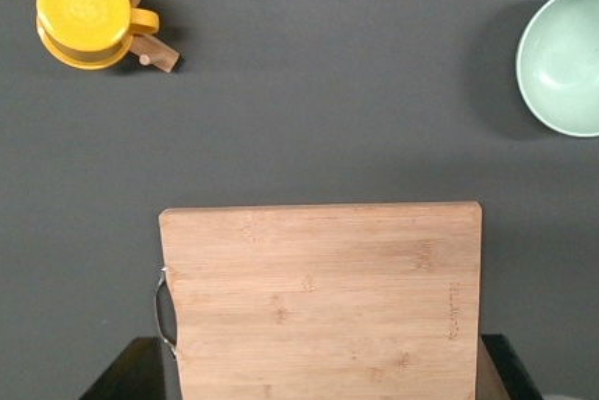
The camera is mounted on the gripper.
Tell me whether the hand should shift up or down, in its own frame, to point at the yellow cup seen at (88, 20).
up
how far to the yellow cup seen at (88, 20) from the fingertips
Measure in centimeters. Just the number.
36.5
